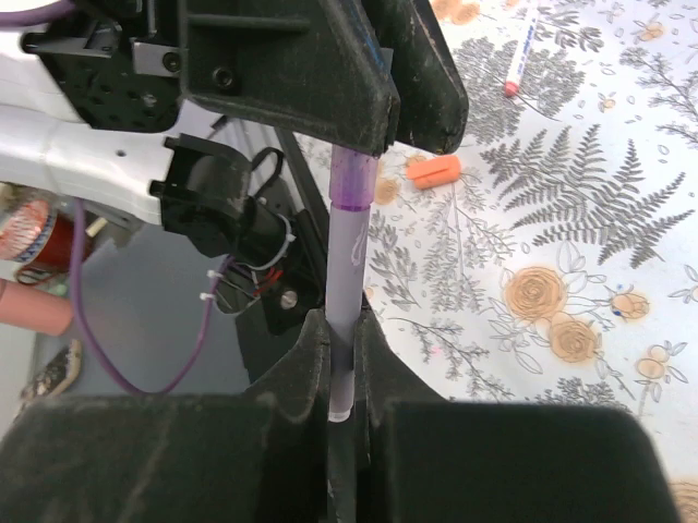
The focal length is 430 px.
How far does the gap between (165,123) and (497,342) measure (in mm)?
257

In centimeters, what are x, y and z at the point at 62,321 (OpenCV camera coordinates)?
(-46.9, 9.1, 69.4)

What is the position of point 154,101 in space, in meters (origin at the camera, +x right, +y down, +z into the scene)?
(-0.108, -0.091, 0.236)

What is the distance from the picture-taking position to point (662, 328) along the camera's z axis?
0.25 metres

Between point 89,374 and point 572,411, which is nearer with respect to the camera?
point 572,411

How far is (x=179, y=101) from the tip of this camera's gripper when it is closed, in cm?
16.9

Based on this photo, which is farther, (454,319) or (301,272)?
(301,272)

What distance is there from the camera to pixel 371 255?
392mm

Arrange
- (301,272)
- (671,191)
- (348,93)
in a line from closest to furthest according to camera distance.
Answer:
(348,93) → (671,191) → (301,272)

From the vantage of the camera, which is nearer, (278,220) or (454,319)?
(454,319)

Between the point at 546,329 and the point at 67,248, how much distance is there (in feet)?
2.51

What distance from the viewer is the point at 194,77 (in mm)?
128

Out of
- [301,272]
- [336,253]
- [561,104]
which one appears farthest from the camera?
[301,272]

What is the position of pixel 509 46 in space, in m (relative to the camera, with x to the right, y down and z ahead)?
(0.151, -0.207, 0.400)

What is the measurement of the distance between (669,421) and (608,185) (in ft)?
0.51

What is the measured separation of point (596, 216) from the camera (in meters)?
0.29

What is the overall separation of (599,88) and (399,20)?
11.97 inches

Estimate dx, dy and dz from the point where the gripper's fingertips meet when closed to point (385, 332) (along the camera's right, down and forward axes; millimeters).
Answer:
(31, 35, 202)

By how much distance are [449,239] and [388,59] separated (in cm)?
26.6

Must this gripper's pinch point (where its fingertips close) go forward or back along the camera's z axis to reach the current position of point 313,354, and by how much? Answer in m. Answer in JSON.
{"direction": "back", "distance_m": 0.048}

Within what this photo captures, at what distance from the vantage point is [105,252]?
2.401 feet

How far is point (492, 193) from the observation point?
347 millimetres

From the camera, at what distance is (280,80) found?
11.0 cm

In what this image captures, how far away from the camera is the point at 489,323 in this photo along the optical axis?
306 mm

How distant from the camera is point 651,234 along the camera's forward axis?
26.9 cm

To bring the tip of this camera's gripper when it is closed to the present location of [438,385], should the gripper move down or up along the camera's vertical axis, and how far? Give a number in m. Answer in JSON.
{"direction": "down", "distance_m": 0.067}

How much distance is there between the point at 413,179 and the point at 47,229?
25.10 inches
